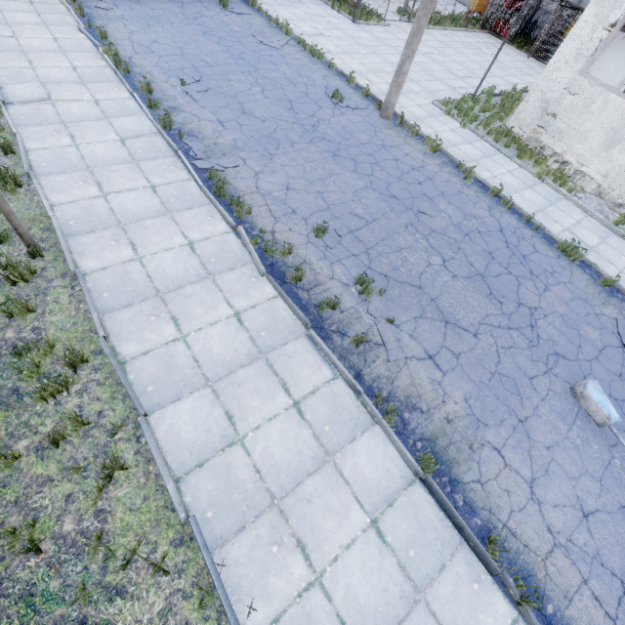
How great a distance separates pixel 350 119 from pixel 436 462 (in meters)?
11.5

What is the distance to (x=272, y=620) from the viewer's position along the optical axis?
368 cm

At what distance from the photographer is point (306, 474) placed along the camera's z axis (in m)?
4.61

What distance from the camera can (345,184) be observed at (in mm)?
9047

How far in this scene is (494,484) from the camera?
16.8 feet

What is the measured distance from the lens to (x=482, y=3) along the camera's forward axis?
25.8 m

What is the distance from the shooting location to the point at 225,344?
216 inches

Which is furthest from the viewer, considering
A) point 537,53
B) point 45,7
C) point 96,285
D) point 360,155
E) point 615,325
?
point 537,53

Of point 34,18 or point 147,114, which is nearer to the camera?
point 147,114

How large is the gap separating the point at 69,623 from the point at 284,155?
10.0 metres

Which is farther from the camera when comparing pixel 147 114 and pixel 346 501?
pixel 147 114

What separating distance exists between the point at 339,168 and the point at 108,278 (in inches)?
274

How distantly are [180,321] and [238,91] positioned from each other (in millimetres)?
9419

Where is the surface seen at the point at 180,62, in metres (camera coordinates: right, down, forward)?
(-4.68, -8.87, 11.06)

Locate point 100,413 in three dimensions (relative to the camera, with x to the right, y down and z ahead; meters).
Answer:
(-3.04, 1.45, 4.47)

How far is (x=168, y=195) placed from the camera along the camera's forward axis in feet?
23.7

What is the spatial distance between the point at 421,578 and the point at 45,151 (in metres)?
10.9

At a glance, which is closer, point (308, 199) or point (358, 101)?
point (308, 199)

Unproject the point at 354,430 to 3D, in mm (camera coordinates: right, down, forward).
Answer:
(698, 1933, 5133)

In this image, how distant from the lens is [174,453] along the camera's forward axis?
14.3 feet

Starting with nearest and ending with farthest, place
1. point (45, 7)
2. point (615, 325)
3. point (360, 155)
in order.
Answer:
point (615, 325)
point (360, 155)
point (45, 7)

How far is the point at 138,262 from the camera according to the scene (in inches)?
238

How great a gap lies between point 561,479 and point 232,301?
666 cm
